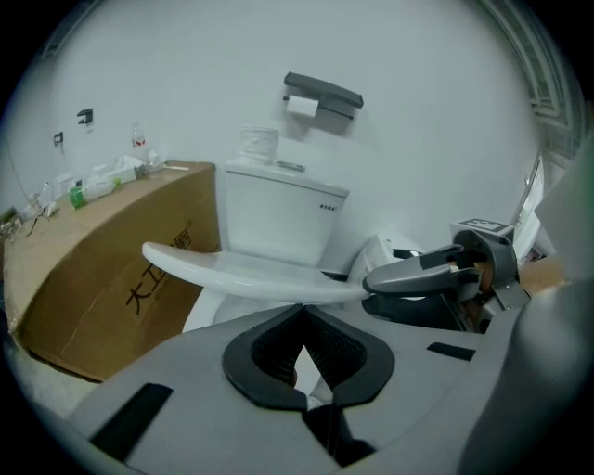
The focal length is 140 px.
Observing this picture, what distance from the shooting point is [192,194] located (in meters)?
0.46

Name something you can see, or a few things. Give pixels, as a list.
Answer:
- grey paper holder [322, 94]

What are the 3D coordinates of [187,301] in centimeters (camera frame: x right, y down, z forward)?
(-50.0, 28.6, 49.3)

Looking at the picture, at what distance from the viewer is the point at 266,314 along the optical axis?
87mm

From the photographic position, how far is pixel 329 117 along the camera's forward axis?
1.519 feet

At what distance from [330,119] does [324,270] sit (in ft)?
2.83

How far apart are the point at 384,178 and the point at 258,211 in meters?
0.61

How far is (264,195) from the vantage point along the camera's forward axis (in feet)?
1.23

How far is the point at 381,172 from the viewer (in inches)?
22.95

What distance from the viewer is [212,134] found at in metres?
0.48

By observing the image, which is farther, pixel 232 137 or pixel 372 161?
pixel 372 161

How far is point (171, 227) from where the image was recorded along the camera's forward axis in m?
0.37

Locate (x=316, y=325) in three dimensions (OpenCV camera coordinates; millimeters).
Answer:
(11, 61, 87)

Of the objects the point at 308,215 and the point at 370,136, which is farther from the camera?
the point at 370,136

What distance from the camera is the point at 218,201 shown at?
66.3 cm

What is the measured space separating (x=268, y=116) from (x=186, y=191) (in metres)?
0.43

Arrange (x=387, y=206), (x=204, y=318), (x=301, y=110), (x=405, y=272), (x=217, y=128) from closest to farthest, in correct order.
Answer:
1. (x=405, y=272)
2. (x=204, y=318)
3. (x=301, y=110)
4. (x=217, y=128)
5. (x=387, y=206)

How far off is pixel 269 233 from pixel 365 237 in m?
0.60
